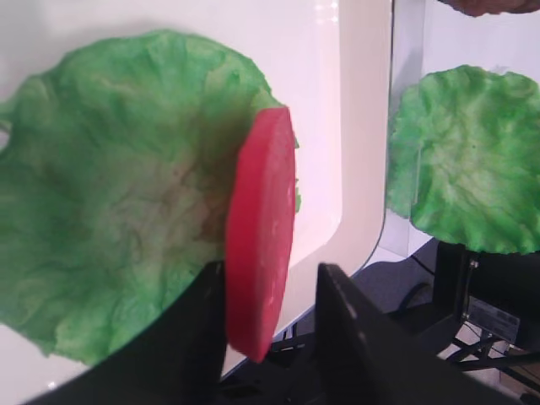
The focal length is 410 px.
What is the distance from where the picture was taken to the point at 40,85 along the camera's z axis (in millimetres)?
109

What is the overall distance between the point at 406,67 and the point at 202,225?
6.75 inches

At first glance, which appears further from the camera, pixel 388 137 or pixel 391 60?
pixel 388 137

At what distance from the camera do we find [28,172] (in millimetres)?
112

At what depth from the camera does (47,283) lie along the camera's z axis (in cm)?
12.5

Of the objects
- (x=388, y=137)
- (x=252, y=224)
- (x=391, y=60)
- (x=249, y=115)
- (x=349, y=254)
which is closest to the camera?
(x=252, y=224)

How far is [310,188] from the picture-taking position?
0.232 meters

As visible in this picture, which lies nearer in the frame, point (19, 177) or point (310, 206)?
point (19, 177)

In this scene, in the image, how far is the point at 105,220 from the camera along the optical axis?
0.433ft

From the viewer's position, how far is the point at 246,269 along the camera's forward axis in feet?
0.333

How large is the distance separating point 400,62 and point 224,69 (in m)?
0.145

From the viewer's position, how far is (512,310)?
39.9 centimetres

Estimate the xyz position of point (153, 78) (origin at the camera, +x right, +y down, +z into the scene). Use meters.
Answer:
(-0.036, -0.033, 0.128)

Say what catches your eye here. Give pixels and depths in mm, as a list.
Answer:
- red tomato slice [262,229]: 103 mm
- green lettuce leaf [110,212]: 132 mm

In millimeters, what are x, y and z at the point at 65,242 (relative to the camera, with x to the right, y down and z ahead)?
(-62, 18, 126)

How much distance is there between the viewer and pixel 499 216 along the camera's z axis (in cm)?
25.3

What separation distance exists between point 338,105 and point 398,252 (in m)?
0.109

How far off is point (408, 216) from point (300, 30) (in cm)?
14.4
